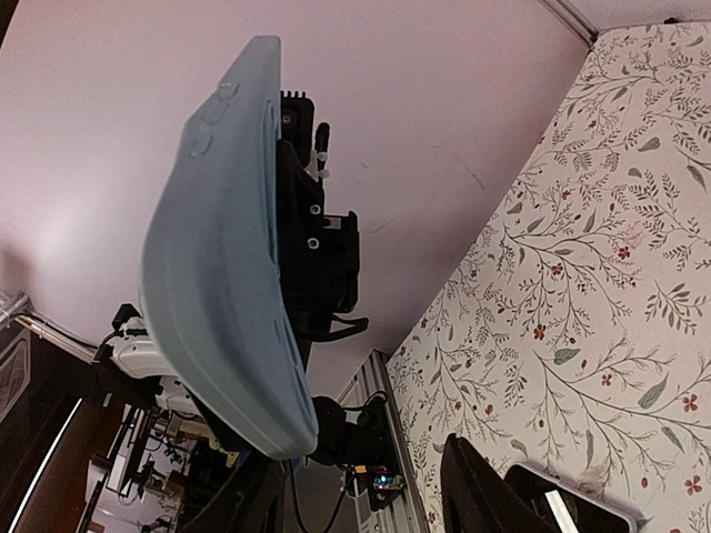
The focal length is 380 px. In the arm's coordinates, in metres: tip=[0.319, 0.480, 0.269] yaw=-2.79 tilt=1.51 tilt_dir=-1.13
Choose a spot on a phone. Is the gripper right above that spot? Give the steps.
Phone: at (569, 510)
Spot straight below the gripper: (676, 499)
Offset right in the picture ≈ -0.081 m
Offset up in the picture ≈ 0.039 m (as if seen from straight overhead; perspective puts the point's pixel below the landing spot)
Picture right, in the arm's axes = (cos(yaw), sin(yaw)) = (cos(-2.79), sin(-2.79)) = (-0.939, -0.344)
Picture up, in the arm's axes = (-sin(yaw), cos(yaw)) = (0.344, -0.939)
Move = offset right × picture right + offset up × picture up = -0.081 × (-0.939, -0.344) + 0.039 × (0.344, -0.939) = (0.089, -0.009) m
Goal = tip + move = (0.319, 0.480) + (0.089, -0.009) = (0.408, 0.471) m
Length of the move = √(0.089² + (-0.009)²) = 0.089 m
Lined up (within 0.02 m)? 0.089 ≥ 0.02, so no
